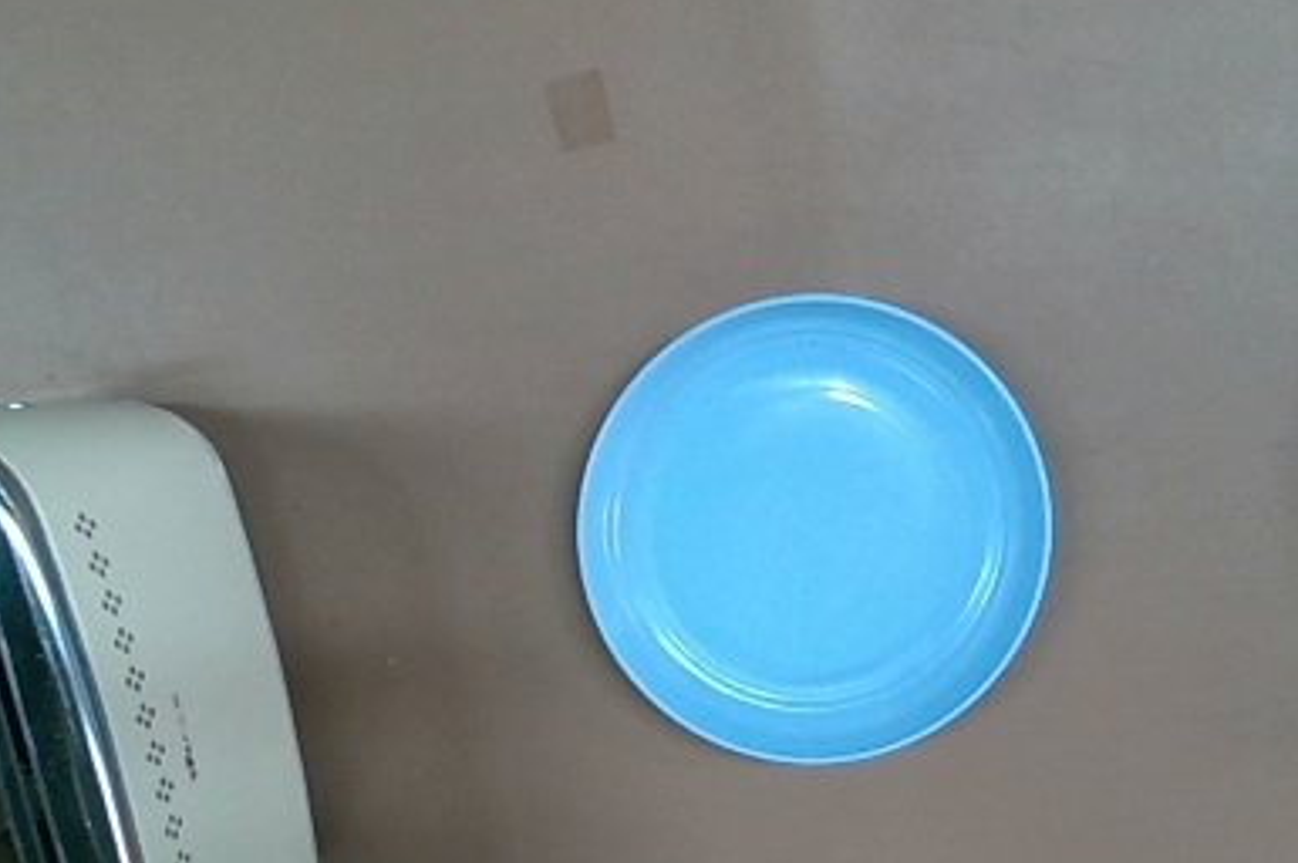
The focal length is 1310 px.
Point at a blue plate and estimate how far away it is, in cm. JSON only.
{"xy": [814, 497], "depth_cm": 56.4}
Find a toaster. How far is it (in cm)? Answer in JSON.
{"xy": [15, 591], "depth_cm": 39.8}
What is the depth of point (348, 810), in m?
0.599
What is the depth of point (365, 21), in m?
0.540
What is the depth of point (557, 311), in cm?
55.9
